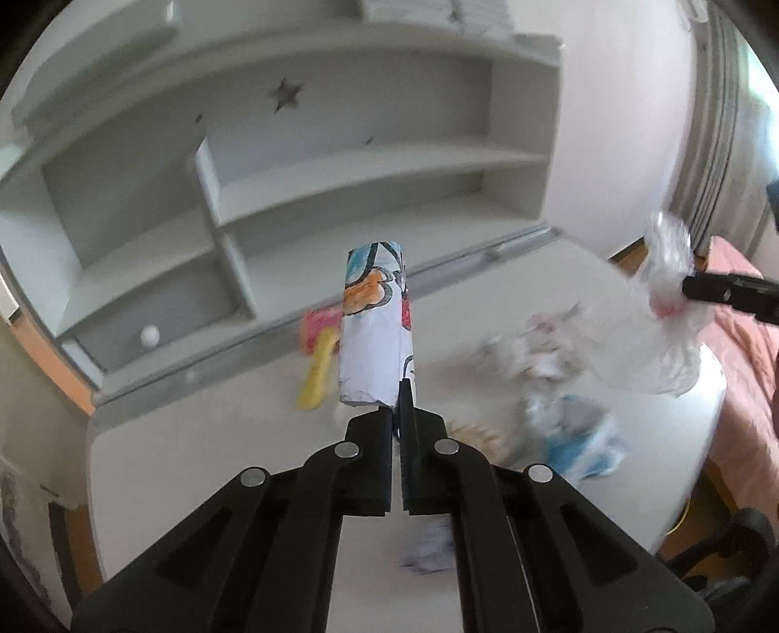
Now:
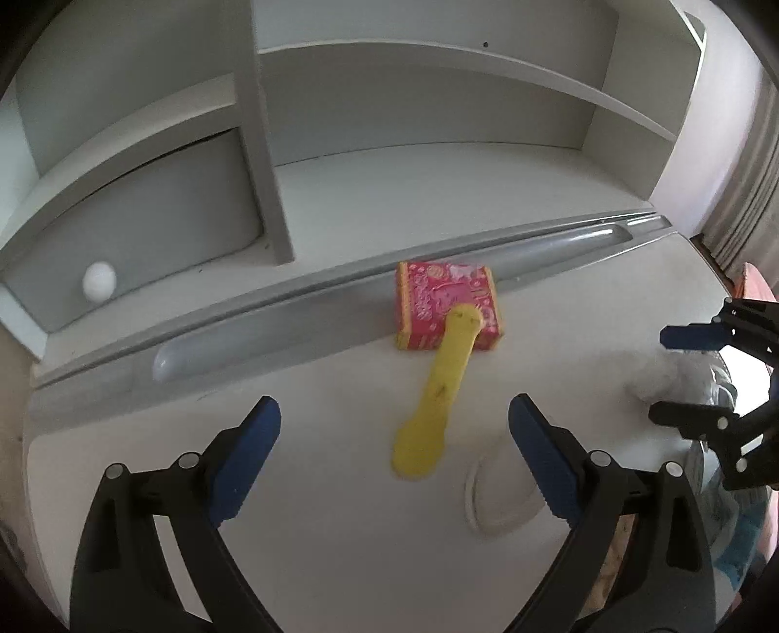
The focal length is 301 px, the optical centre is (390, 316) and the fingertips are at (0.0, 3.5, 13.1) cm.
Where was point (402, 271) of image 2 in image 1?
[304, 316]
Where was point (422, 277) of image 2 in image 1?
[314, 317]
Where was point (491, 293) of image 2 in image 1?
[344, 319]
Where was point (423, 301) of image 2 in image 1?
[313, 329]
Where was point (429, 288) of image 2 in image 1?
[316, 322]
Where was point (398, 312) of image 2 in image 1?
[300, 337]
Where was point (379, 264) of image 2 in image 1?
[302, 313]
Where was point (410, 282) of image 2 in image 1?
[308, 321]
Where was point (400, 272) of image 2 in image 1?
[304, 316]
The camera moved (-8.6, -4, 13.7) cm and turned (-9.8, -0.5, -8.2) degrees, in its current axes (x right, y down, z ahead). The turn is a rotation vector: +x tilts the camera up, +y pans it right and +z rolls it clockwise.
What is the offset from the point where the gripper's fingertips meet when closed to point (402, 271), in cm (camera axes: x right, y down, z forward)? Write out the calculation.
In image 1: (304, 316)
Lens distortion: small
With the camera's turn undone = (304, 316) rotated by (9.8, 0.5, 8.2) degrees = (310, 252)
Shift in x = 310 - 402 = -92 px
Pixels from centre = 310 - 390 = -80 px
Depth = (focal length * move right - pixels from centre * move ahead) / shift = (301 * (-8.6) - (-80) * 13.7) / (-92) = (-2588.6 - (-1096)) / (-92) = -1492.6 / (-92) = 16.2 cm
Right of the camera = (x - centre x) * depth / focal length = (402 - 390) * 16.2 / 301 = 0.6 cm
Down from the camera = (y - centre y) * depth / focal length = (271 - 316) * 16.2 / 301 = -2.4 cm
Offset = (right, down, depth) - fingertips = (0.6, -2.4, 16.2) - (0.0, 3.5, 13.1) = (0.6, -5.9, 3.1) cm
Would closing now pinch that exact spot? no
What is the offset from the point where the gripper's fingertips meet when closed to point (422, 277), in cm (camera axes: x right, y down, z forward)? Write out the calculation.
In image 1: (314, 317)
Lens distortion: small
With the camera's turn undone = (314, 317) rotated by (9.8, 0.5, 8.2) degrees = (320, 254)
Shift in x = 320 - 422 = -102 px
Pixels from centre = 320 - 390 = -70 px
Depth = (focal length * move right - pixels from centre * move ahead) / shift = (301 * (-8.6) - (-70) * 13.7) / (-102) = (-2588.6 - (-959)) / (-102) = -1629.6 / (-102) = 16.0 cm
Right of the camera = (x - centre x) * depth / focal length = (422 - 390) * 16.0 / 301 = 1.7 cm
Down from the camera = (y - centre y) * depth / focal length = (277 - 316) * 16.0 / 301 = -2.1 cm
Offset = (right, down, depth) - fingertips = (1.7, -2.1, 16.0) - (0.0, 3.5, 13.1) = (1.7, -5.6, 2.9) cm
Would closing now pinch that exact spot? no
